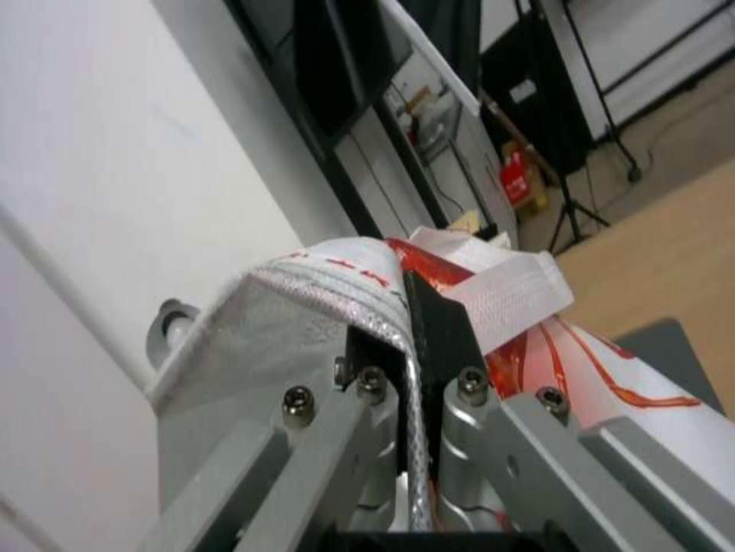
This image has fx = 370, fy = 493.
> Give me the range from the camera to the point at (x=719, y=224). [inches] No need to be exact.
21 in
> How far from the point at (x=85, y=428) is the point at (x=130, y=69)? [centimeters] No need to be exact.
85 cm
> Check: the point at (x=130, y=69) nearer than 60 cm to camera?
no
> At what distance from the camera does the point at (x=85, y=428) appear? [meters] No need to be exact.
1.15 m
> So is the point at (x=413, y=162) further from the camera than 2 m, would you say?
no
